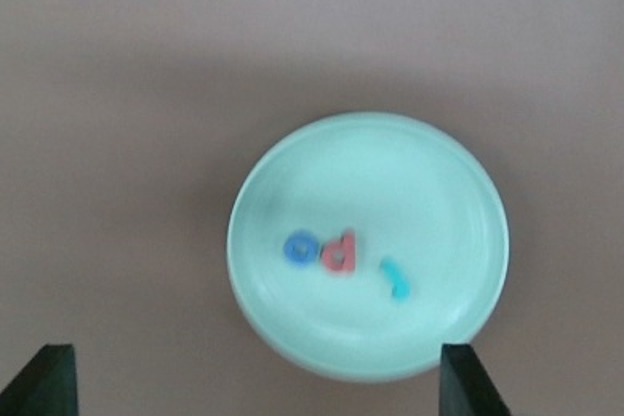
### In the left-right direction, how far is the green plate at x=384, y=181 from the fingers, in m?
right by 0.072m

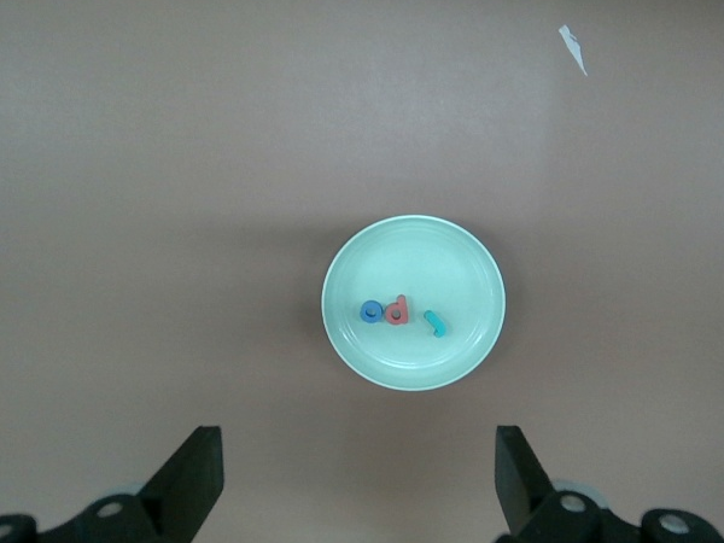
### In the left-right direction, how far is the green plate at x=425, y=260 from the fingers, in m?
right by 0.049m

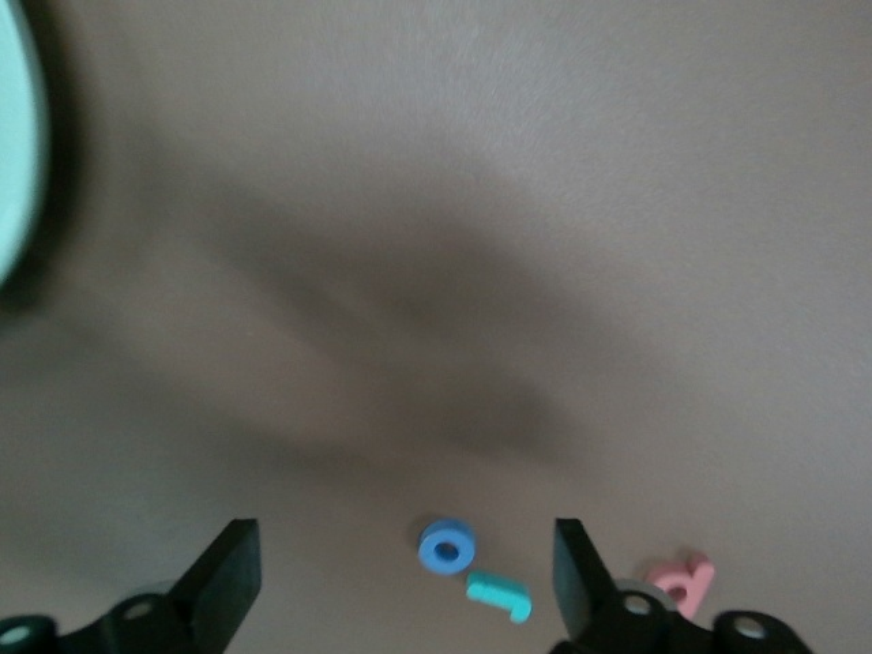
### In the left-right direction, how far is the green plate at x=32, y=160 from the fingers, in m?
left by 0.119m

